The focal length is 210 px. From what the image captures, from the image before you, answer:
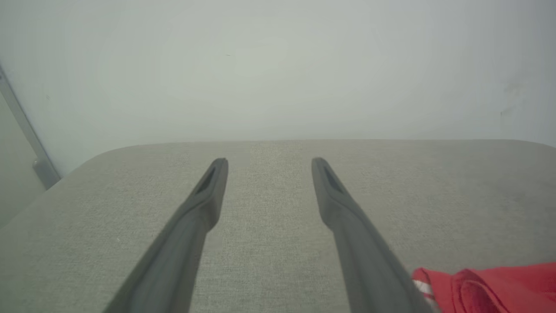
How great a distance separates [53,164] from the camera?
682 millimetres

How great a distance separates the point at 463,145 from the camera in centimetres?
43.6

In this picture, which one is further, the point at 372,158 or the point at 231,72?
the point at 231,72

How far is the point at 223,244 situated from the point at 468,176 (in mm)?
391

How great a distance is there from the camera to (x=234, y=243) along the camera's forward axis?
0.767 ft

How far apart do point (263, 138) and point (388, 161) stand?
0.36 m

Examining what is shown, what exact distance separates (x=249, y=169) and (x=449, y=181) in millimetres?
320

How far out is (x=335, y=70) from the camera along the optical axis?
1.831 ft

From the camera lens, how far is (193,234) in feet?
0.22

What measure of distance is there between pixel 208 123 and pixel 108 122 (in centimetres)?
29.8

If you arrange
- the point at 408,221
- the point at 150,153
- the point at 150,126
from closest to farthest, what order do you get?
1. the point at 408,221
2. the point at 150,153
3. the point at 150,126

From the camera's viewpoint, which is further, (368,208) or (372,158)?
(372,158)

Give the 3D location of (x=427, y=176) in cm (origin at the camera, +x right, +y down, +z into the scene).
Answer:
(24.3, 4.3, 33.6)

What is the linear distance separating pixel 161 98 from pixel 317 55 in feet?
1.42

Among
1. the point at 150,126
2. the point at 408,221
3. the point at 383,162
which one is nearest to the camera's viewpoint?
the point at 408,221

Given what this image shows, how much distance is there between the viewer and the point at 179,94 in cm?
57.5

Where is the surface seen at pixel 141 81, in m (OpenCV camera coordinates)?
(-0.360, -0.180, 0.556)

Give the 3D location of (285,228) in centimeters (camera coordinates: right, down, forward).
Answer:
(1.0, 9.4, 25.1)

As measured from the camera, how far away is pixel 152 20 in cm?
48.7

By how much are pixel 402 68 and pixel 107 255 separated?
70.4 centimetres

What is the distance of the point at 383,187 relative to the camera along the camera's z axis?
12.29 inches

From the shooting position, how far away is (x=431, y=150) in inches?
16.23

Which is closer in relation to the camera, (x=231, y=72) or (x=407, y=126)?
(x=231, y=72)
